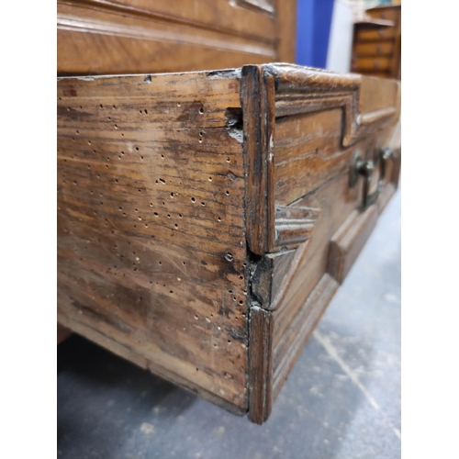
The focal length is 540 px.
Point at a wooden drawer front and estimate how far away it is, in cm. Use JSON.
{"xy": [312, 198], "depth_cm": 36.9}
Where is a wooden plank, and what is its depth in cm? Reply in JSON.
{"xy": [157, 223], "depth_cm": 34.0}
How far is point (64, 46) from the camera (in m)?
0.384
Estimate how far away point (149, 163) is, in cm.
32.8
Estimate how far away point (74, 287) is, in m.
0.419
